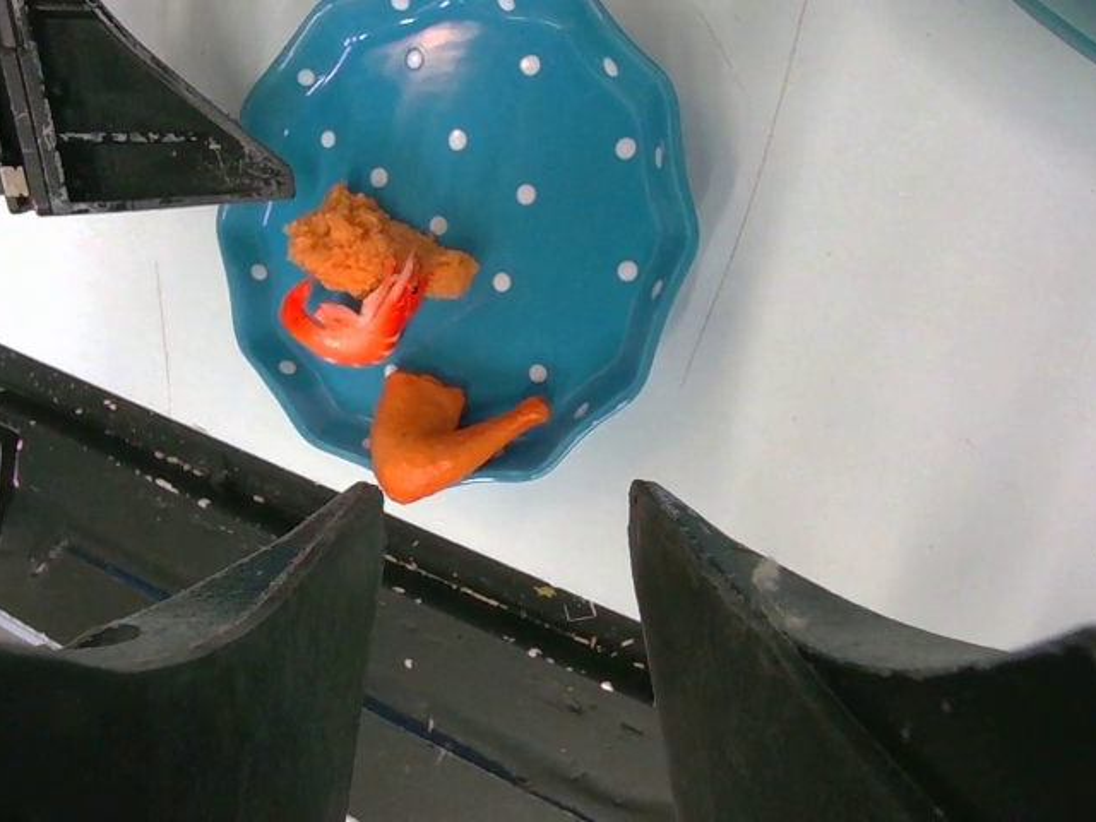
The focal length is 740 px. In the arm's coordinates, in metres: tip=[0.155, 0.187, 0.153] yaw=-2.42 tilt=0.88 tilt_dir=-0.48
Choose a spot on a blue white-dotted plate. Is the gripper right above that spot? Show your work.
Blue white-dotted plate: at (483, 110)
Spot straight below the gripper: (655, 429)
Gap right in the picture: about -0.064 m
Gap up in the picture: about 0.120 m
Picture right, in the arm's axes = (cos(yaw), sin(yaw)) = (cos(-2.42), sin(-2.42)) = (-0.751, -0.661)
Picture up, in the arm's axes = (-sin(yaw), cos(yaw)) = (0.661, -0.751)
Move = gap right * picture right + gap up * picture up = -0.064 * (-0.751, -0.661) + 0.120 * (0.661, -0.751) = (0.127, -0.048) m
Target = tip + move = (0.155, 0.187) + (0.127, -0.048) = (0.282, 0.139) m
Length of the move = sqrt(0.127^2 + (-0.048)^2) = 0.136 m
Lined up (within 0.02 m)? 0.136 >= 0.02, so no
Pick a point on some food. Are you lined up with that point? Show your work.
Food: at (353, 244)
Spot straight below the gripper: (655, 429)
Gap right in the picture: about -0.101 m
Gap up in the picture: about 0.069 m
Picture right, in the arm's axes = (cos(yaw), sin(yaw)) = (cos(-2.42), sin(-2.42)) = (-0.751, -0.661)
Picture up, in the arm's axes = (-sin(yaw), cos(yaw)) = (0.661, -0.751)
Move = gap right * picture right + gap up * picture up = -0.101 * (-0.751, -0.661) + 0.069 * (0.661, -0.751) = (0.121, 0.015) m
Target = tip + move = (0.155, 0.187) + (0.121, 0.015) = (0.276, 0.202) m
Length of the move = sqrt(0.121^2 + 0.015^2) = 0.122 m
Lined up (within 0.02 m)? 0.122 >= 0.02, so no
